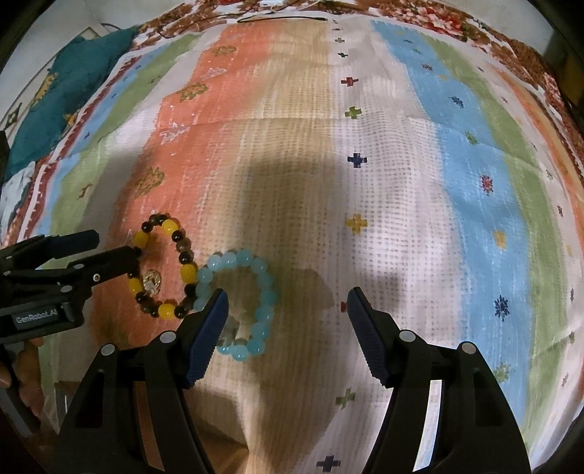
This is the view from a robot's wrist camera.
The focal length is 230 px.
<question>Not the pixel distance, the real one: how far is the table at (365, 145) from the surface at (372, 280)? Tell me briefly.</question>
<answer>About 11.2 centimetres apart.</answer>
<question>Is the separation between the surface at (372, 280) and the camera under 7 centimetres? True or false?</question>
<answer>false</answer>
<question>how far away is the table at (365, 145) from the camera in this shot
Tell me briefly.</question>
<answer>About 17.2 centimetres.</answer>
<question>How far from the camera would you say the surface at (195, 104) is? Tell me briefly.</question>
<answer>21.6 centimetres, roughly.</answer>
<question>Compare the depth of the surface at (401, 85) and the surface at (266, 338). Which is farther? Tell me briefly.</question>
<answer>The surface at (401, 85) is further away.</answer>
<question>How far away from the viewer does the surface at (410, 208) sit? Tell me briefly.</question>
<answer>The camera is 15.0 centimetres from the surface at (410, 208).</answer>
<question>checking depth order, the surface at (369, 61) or the surface at (147, 226) nearer the camera? Tell me briefly.</question>
<answer>The surface at (147, 226) is nearer.</answer>
<question>Please determine how far apart the surface at (410, 208) and the surface at (147, 226) are. Tell me briefly.</question>
<answer>I'd say 21.3 centimetres.</answer>
